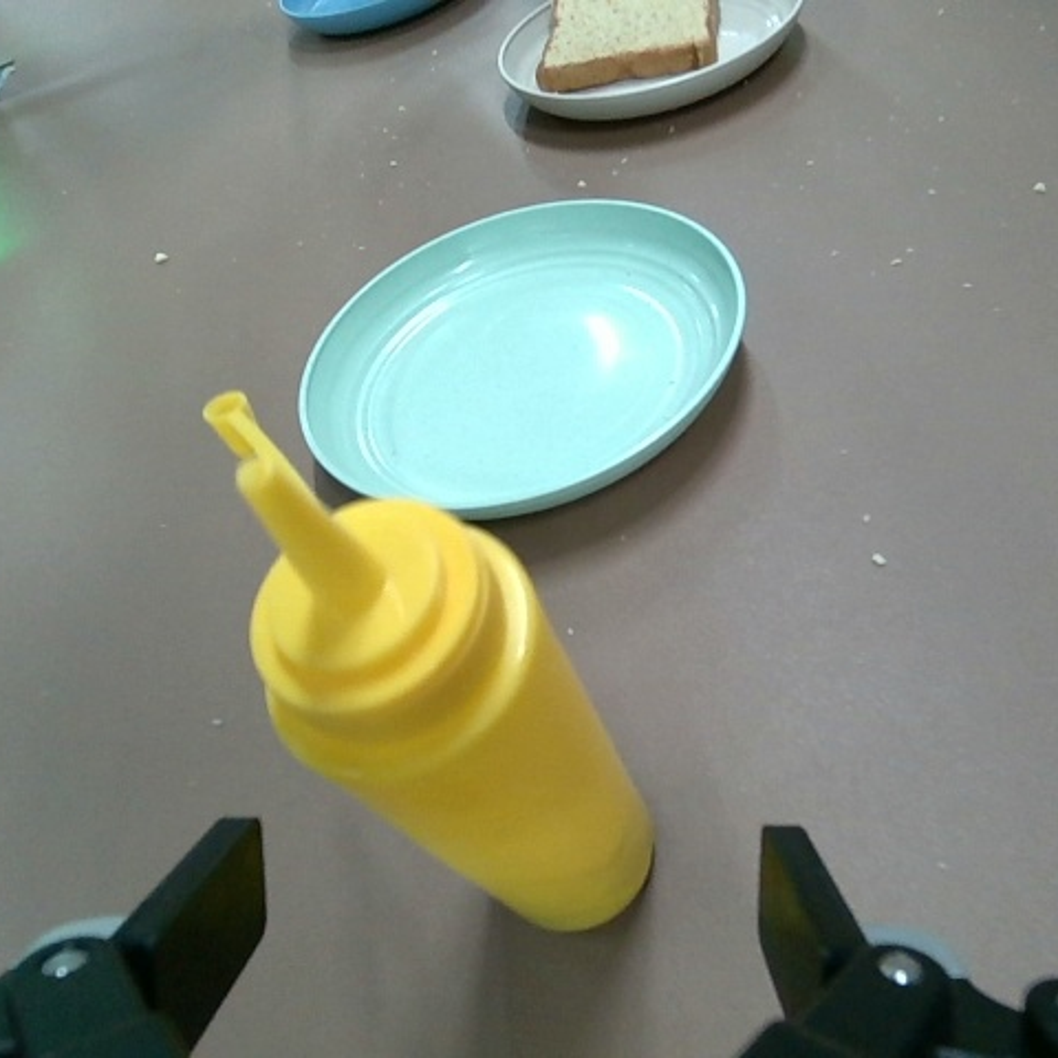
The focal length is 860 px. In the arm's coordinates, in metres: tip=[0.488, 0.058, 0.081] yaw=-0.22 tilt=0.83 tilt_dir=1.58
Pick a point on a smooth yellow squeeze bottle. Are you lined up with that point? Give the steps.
Smooth yellow squeeze bottle: pixel (422, 682)
Going straight down, the gripper lands at: (520, 842)
Offset right in the picture ≈ 0.004 m
Offset up in the picture ≈ 0.002 m
Picture right, in the arm's axes = (cos(yaw), sin(yaw)) = (cos(-0.22), sin(-0.22)) = (0.976, -0.218)
Picture up, in the arm's axes = (-sin(yaw), cos(yaw)) = (0.218, 0.976)
Move = offset right * picture right + offset up * picture up = 0.004 * (0.976, -0.218) + 0.002 * (0.218, 0.976) = (0.004, 0.001) m
Target = tip + move = (0.488, 0.058) + (0.004, 0.001) = (0.492, 0.059) m
Distance to move = sqrt(0.004^2 + 0.001^2) = 0.004 m
Lined up (within 0.02 m)? 0.004 < 0.02, so yes
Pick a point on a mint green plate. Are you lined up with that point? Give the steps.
Mint green plate: pixel (538, 351)
Going straight down, the gripper lands at: (520, 842)
Offset right in the picture ≈ -0.023 m, after correcting for the viewing angle (in raw pixels, the point is right of the landing spot)
Offset up in the picture ≈ 0.254 m
Picture right, in the arm's axes = (cos(yaw), sin(yaw)) = (cos(-0.22), sin(-0.22)) = (0.976, -0.218)
Picture up, in the arm's axes = (-sin(yaw), cos(yaw)) = (0.218, 0.976)
Move = offset right * picture right + offset up * picture up = -0.023 * (0.976, -0.218) + 0.254 * (0.218, 0.976) = (0.033, 0.253) m
Target = tip + move = (0.488, 0.058) + (0.033, 0.253) = (0.521, 0.311) m
Distance to move = sqrt(0.033^2 + 0.253^2) = 0.255 m
Lined up (within 0.02 m)? 0.255 >= 0.02, so no
